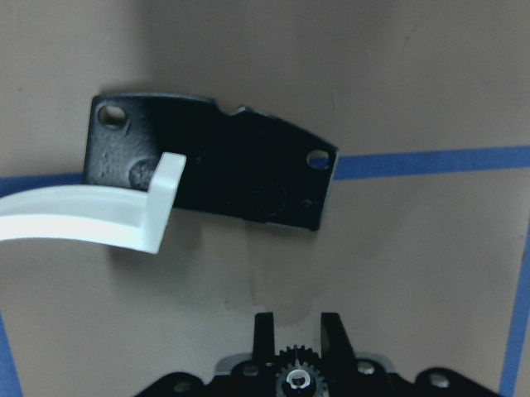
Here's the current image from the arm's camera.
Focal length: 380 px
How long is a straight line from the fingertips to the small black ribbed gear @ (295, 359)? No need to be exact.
~2 cm

